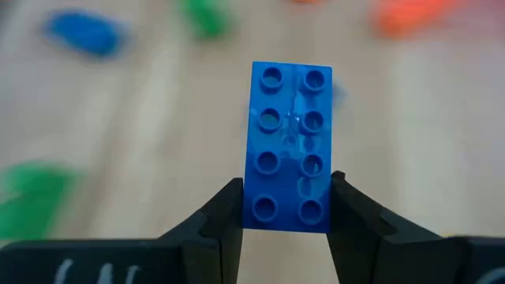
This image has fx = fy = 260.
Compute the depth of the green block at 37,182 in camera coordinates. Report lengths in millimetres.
It's roughly 181 millimetres from the lens.
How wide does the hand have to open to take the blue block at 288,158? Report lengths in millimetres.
Somewhere near 31 millimetres.
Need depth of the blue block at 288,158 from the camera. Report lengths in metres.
0.094 metres or so.
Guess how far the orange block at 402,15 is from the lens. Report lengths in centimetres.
Its depth is about 24.7 centimetres.
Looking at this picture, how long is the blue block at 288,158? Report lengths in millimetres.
62 millimetres.
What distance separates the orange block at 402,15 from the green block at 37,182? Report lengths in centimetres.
Just about 34.3 centimetres.
